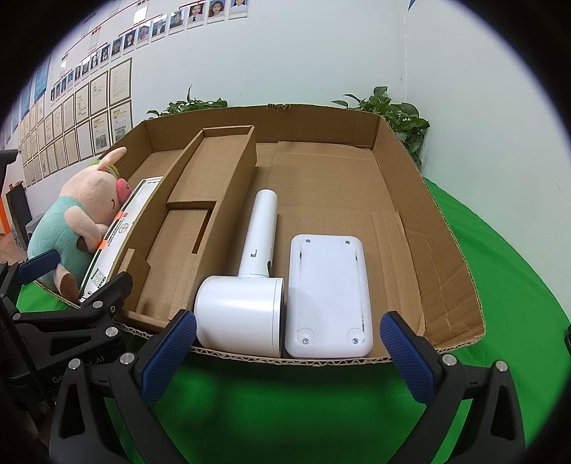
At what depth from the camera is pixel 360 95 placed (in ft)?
2.89

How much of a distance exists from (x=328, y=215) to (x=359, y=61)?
3.508 ft

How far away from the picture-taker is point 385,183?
28.9 centimetres

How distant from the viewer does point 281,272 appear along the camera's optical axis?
0.671 ft

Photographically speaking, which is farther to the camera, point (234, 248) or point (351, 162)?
point (351, 162)

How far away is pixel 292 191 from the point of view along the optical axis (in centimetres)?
27.6

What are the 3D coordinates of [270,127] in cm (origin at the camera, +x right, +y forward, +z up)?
(-2.7, 34.8, 20.4)

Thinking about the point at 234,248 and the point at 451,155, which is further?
the point at 451,155

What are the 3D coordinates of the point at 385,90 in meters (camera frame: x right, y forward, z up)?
(0.504, 0.823, 0.771)

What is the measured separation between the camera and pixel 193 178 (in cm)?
22.7

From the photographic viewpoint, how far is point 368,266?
205 mm

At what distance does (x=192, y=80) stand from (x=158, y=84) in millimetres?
240

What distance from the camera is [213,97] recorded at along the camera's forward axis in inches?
37.01

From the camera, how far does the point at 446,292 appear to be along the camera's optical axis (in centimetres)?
14.0

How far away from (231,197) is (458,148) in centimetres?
75.0

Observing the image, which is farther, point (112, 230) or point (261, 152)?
point (261, 152)

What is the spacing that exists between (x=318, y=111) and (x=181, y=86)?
3.540 ft

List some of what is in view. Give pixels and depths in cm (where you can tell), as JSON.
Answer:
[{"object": "shallow cardboard tray", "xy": [445, 257], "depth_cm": 14.8}, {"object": "cardboard insert", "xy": [200, 221], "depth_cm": 20.4}, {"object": "green-and-white medicine box", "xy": [121, 232], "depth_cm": 19.0}, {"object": "plush pig", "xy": [79, 217]}, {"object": "white hair dryer", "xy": [246, 292], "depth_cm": 13.1}]
